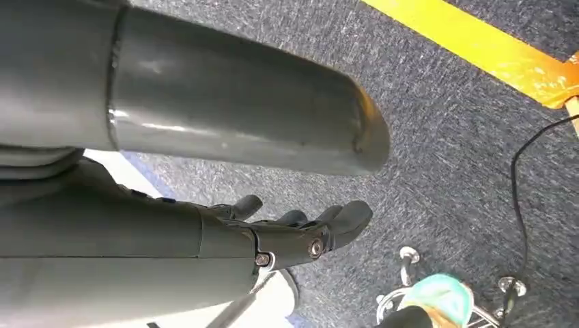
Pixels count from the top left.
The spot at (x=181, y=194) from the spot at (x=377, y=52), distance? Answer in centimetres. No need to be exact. 108 centimetres.
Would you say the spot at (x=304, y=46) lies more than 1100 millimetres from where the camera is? No.
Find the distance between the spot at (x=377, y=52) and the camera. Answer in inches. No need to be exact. 26 inches.
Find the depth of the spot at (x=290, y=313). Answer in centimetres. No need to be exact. 125 centimetres.
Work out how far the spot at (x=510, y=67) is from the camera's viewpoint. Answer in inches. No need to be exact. 21 inches.
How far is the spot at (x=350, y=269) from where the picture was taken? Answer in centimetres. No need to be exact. 99 centimetres.
